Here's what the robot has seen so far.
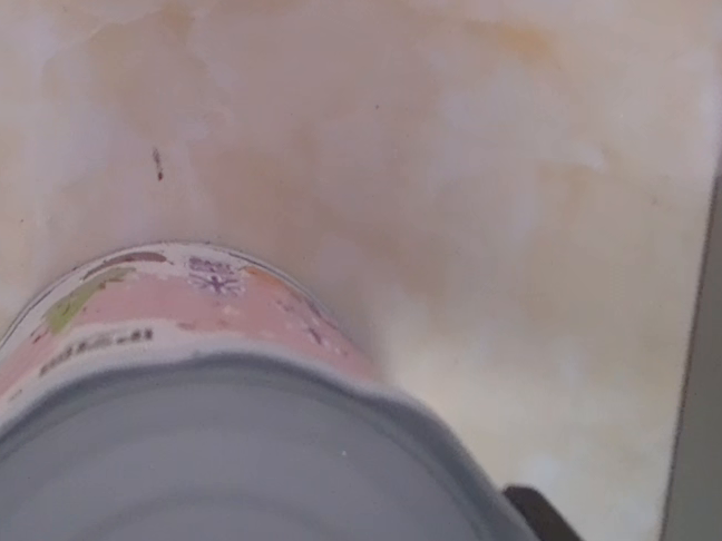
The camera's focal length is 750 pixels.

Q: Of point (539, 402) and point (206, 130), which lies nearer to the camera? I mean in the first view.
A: Point (206, 130).
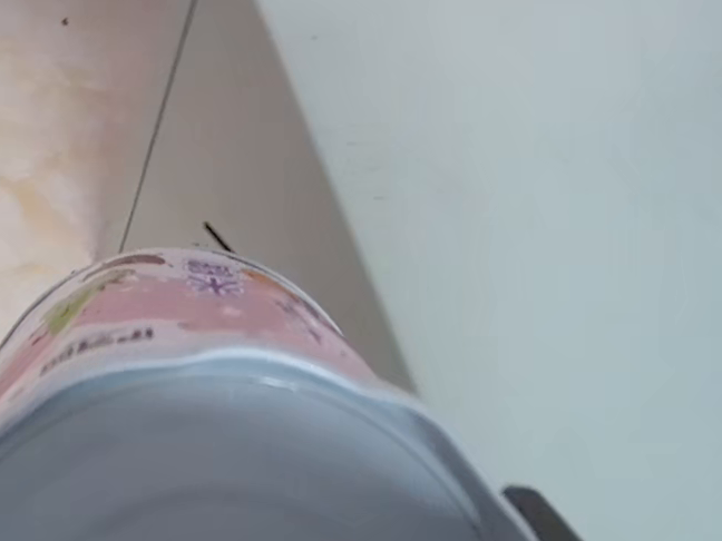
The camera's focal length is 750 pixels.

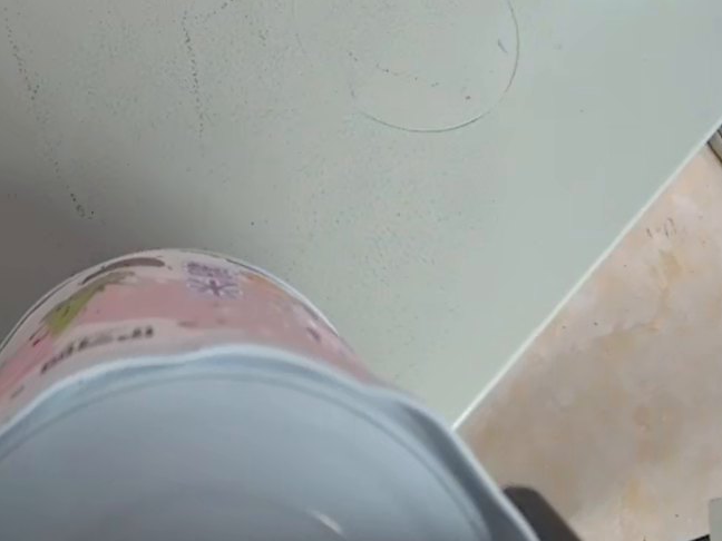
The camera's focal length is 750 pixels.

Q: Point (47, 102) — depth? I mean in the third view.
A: 6.3 inches.
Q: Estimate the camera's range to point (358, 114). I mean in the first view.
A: 5.3 inches.
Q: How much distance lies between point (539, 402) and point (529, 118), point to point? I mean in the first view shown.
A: 1.9 inches.
